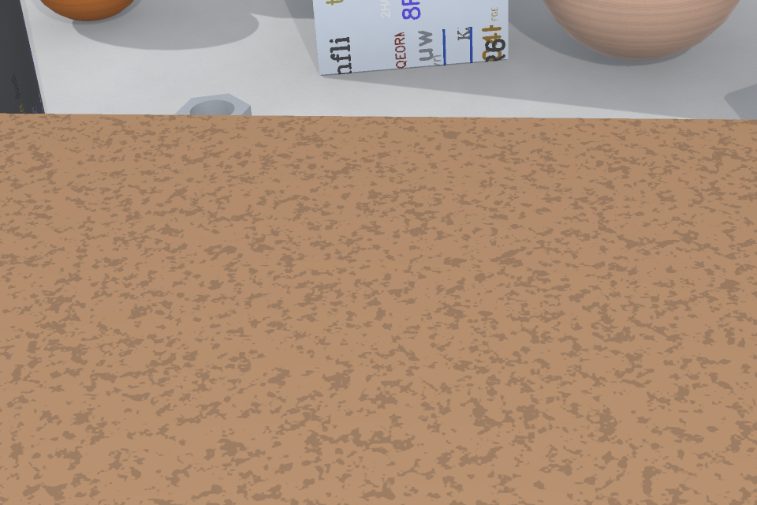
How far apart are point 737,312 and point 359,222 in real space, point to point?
5.5 centimeters.

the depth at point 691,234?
18.1 centimeters.

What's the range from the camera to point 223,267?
18.1 centimeters.

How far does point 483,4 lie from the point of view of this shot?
40.3 centimeters.

